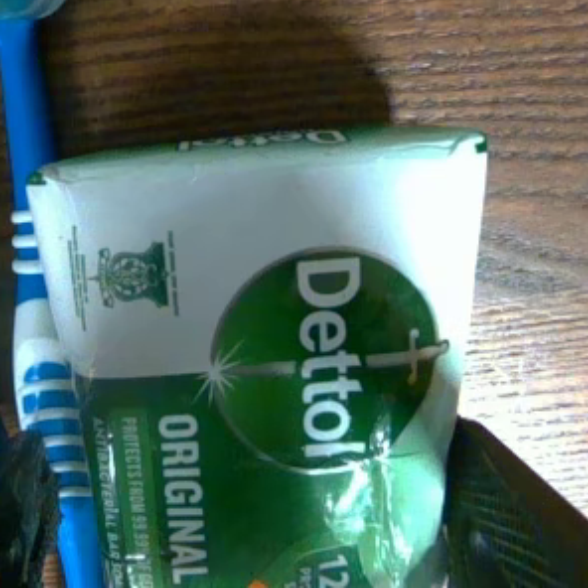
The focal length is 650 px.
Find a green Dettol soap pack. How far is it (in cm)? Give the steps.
Position in the image: (257, 257)
Edge pixels: (70, 357), (461, 357)
Apparent span = 461 - 70 = 391 px
Real span ≈ 4.7 cm
Distance from the camera = focal length * real span / apparent span = 650 * 4.7 / 391 = 7.8 cm
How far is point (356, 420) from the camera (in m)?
0.076
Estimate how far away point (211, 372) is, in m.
0.075
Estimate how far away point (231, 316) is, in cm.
7.4
